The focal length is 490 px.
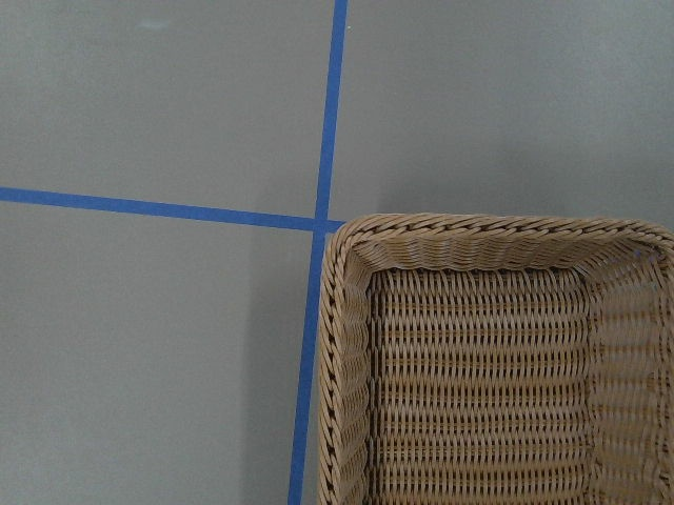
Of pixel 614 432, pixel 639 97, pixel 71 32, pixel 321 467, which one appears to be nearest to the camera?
pixel 321 467

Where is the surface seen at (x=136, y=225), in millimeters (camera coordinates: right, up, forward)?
(-152, 22, 371)

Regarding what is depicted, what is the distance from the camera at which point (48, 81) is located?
1.222ft

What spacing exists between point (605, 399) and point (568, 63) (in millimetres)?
266

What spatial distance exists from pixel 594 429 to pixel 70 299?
402mm

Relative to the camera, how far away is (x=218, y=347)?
0.37 meters

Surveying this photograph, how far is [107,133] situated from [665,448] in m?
0.45

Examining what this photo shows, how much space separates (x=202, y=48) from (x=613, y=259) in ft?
1.13

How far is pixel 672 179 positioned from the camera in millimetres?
401

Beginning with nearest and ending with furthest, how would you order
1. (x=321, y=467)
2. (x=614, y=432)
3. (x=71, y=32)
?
(x=321, y=467), (x=614, y=432), (x=71, y=32)

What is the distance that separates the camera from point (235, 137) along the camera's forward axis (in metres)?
0.38

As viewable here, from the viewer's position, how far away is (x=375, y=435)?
1.182 ft

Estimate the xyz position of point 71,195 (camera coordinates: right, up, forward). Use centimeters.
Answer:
(-20.1, 4.5, 36.9)

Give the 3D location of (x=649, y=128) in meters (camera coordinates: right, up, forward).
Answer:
(0.257, 0.104, 0.402)

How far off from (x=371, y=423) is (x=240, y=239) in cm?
16.9

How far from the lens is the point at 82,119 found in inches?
14.67

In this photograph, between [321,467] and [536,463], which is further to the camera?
[536,463]

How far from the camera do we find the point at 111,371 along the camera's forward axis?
1.195ft

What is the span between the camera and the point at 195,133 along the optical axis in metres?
0.38

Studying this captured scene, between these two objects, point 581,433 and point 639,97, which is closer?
point 581,433

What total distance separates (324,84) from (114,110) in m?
0.16

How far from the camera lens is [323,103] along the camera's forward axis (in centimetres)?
38.5

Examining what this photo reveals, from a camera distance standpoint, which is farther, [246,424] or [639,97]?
[639,97]
